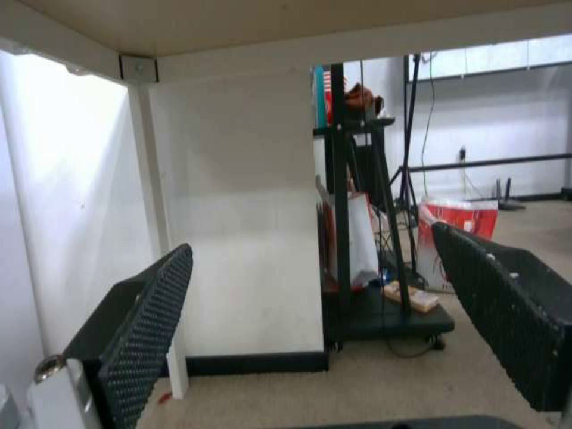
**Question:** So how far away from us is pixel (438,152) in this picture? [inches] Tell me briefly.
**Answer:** Somewhere near 112 inches.

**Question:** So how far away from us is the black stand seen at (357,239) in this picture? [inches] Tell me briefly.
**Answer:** Somewhere near 43 inches.

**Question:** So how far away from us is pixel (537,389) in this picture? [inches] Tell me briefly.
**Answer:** Somewhere near 3 inches.

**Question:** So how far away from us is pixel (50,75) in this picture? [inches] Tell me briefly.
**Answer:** Somewhere near 34 inches.

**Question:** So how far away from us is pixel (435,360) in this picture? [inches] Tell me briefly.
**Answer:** Somewhere near 36 inches.

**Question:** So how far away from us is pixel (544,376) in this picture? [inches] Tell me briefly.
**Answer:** Somewhere near 3 inches.

